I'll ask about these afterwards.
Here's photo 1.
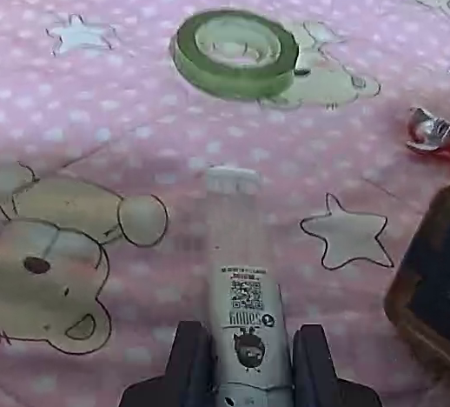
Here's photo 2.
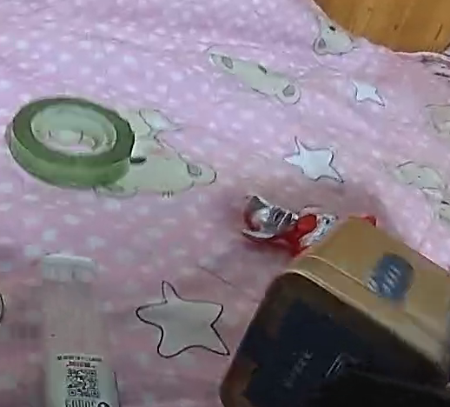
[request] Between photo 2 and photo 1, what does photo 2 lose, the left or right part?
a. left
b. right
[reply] a. left
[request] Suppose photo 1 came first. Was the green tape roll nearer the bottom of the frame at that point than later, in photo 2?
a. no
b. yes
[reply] a. no
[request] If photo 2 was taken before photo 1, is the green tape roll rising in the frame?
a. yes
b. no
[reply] a. yes
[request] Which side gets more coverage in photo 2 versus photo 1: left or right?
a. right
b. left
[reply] a. right
